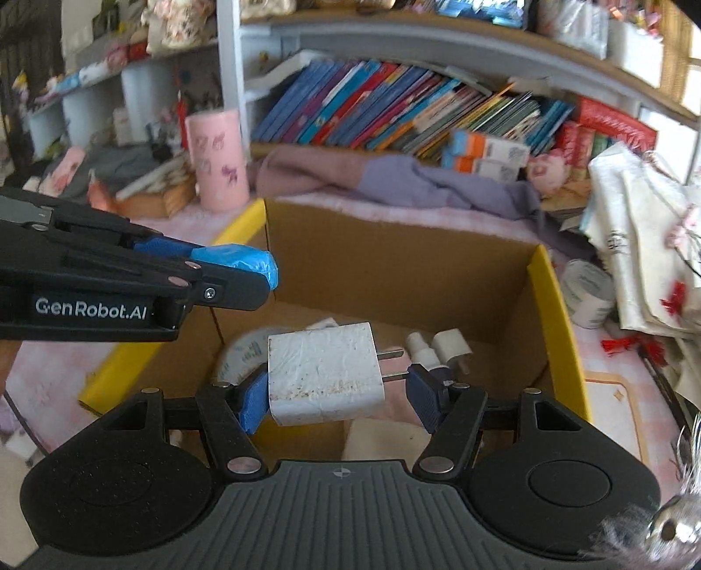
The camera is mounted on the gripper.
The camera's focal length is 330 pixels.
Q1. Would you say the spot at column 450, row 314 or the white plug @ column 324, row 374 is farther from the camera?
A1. The spot at column 450, row 314.

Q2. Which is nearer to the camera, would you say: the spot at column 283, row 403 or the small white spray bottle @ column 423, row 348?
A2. The spot at column 283, row 403.

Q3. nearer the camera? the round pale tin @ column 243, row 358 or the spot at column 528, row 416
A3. The spot at column 528, row 416.

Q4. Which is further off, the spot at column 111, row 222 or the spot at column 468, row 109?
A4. The spot at column 468, row 109.

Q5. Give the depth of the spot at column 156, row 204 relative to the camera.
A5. About 46.2 centimetres.

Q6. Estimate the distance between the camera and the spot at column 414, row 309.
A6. About 28.6 centimetres.

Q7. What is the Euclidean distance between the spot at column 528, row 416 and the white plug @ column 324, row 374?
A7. About 7.4 centimetres.

